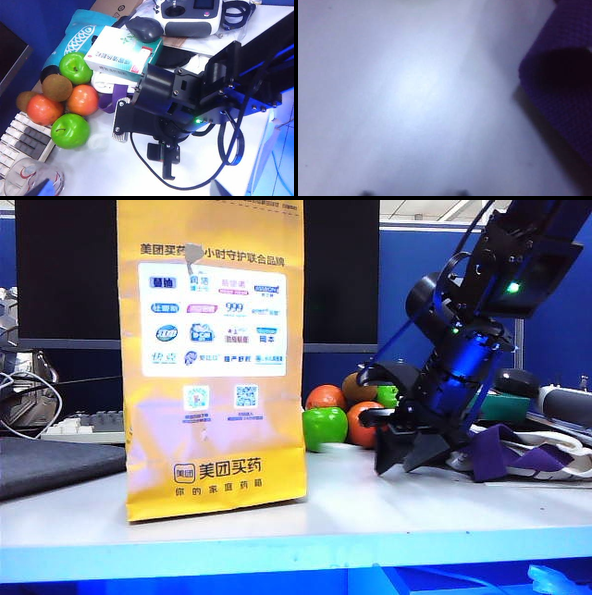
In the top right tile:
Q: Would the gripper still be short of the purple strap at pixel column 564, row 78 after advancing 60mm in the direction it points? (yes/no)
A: No.
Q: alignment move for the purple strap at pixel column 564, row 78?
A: 61mm right and 43mm up.
